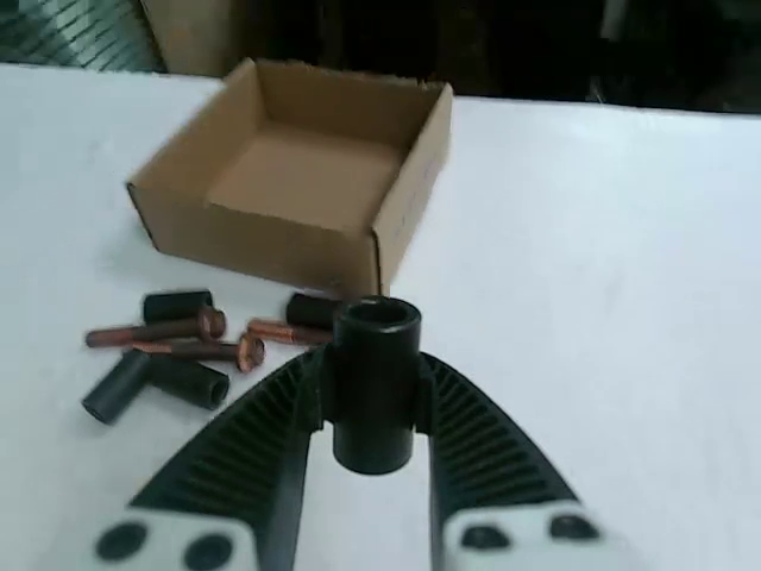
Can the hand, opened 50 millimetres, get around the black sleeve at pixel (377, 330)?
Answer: yes
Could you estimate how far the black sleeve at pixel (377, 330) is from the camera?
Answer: 12.5 centimetres
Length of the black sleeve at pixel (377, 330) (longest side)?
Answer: 4.6 centimetres
